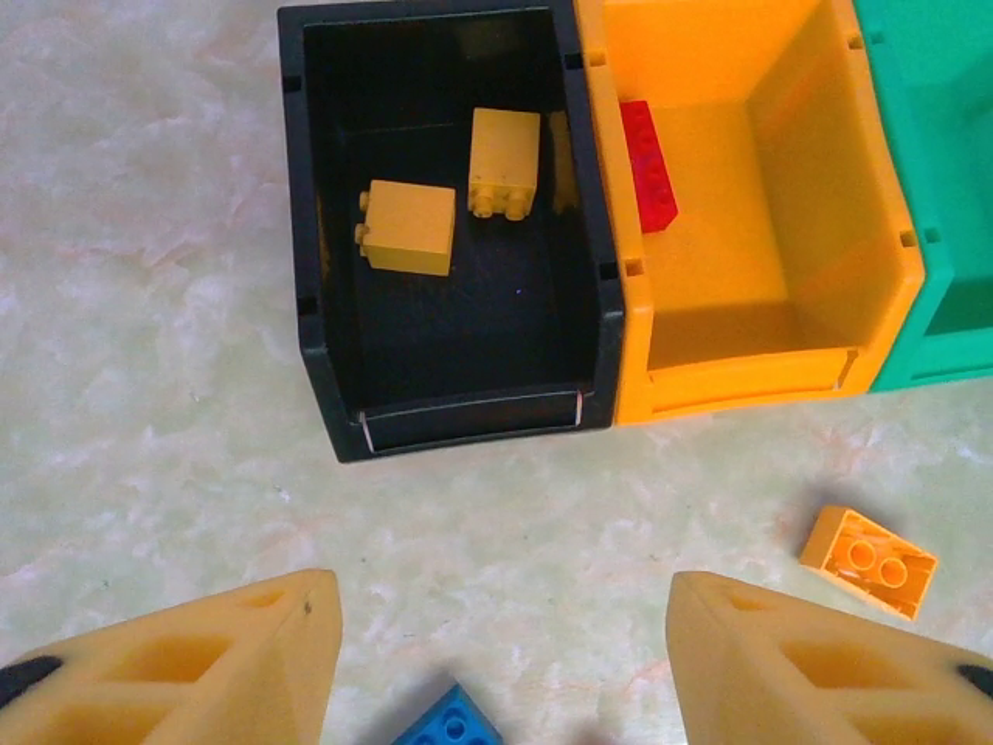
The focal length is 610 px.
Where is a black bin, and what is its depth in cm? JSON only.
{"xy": [501, 348], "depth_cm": 29.9}
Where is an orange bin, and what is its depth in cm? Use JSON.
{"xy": [778, 287], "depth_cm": 31.2}
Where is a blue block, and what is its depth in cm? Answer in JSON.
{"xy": [453, 720], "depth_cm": 25.4}
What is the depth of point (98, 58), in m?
0.315
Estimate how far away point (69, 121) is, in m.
0.308
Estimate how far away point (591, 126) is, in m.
0.239
